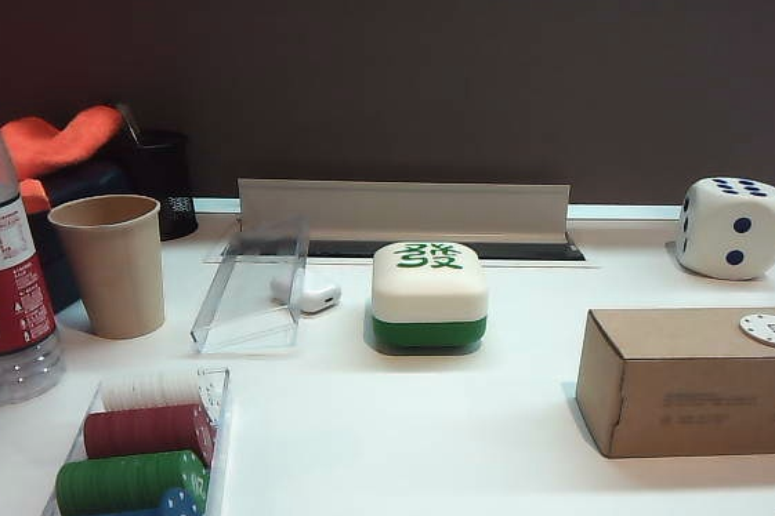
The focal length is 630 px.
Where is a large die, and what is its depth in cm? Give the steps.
Position in the image: (734, 217)
Endpoints: (725, 277), (739, 177)
Size in pixels = sqrt((739 - 725)**2 + (277 - 177)**2) = 101 px
Actual size ~ 10.2 cm
Depth = focal length * actual size / size in pixels = 630 * 10.2 / 101 = 63.6 cm
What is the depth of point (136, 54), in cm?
65.9
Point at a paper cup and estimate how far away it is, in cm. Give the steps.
Position in the image: (108, 233)
Endpoints: (103, 196), (109, 337)
Size in pixels = sqrt((109 - 103)**2 + (337 - 196)**2) = 141 px
Actual size ~ 10.7 cm
Depth = focal length * actual size / size in pixels = 630 * 10.7 / 141 = 47.8 cm
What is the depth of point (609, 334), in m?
0.366
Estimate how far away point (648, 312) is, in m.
0.392
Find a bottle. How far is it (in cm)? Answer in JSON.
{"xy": [20, 346], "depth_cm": 38.9}
